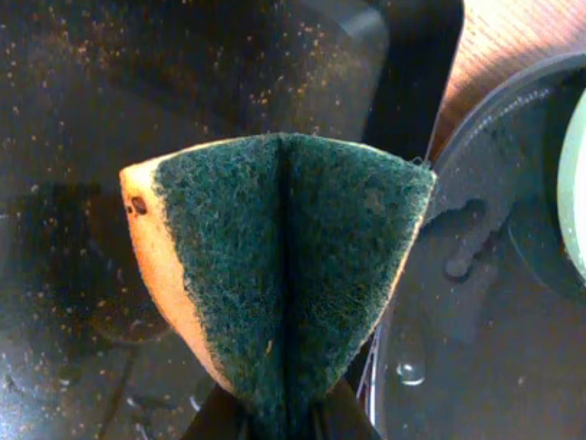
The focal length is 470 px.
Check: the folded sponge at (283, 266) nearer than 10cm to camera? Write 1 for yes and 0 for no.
1
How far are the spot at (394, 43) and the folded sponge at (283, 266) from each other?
About 18.6cm
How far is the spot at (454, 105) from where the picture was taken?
About 25.7cm
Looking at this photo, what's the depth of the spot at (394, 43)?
About 22.8cm
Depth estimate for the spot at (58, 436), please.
About 17.0cm
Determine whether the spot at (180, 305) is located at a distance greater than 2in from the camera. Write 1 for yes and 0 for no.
1
